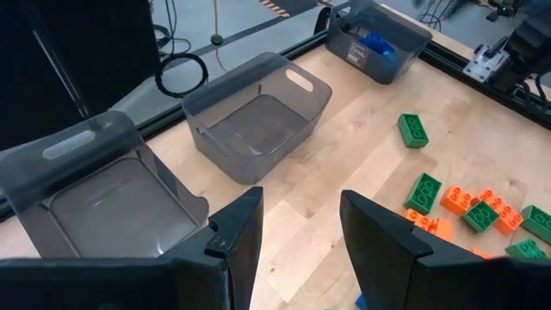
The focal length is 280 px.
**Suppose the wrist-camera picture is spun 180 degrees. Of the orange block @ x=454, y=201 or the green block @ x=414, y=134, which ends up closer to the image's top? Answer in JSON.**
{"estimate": "the orange block"}

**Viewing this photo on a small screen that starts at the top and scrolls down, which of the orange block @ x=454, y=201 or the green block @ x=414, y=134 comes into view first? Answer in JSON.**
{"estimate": "the green block"}

